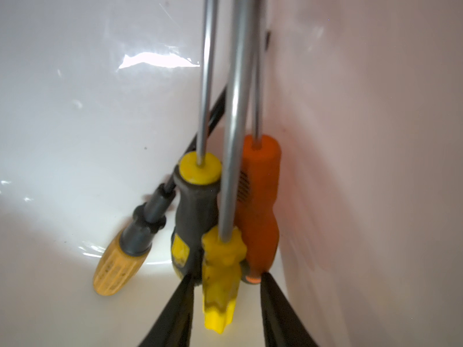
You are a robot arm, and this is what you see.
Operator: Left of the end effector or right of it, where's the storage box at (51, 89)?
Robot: Left
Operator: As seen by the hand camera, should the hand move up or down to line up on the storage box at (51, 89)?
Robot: Up
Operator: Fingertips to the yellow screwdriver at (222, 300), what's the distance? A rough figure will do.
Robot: 0.01 m
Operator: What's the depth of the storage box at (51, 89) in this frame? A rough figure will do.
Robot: 0.09 m
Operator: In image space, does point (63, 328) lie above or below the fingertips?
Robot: Below
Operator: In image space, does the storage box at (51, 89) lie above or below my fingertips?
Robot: Above
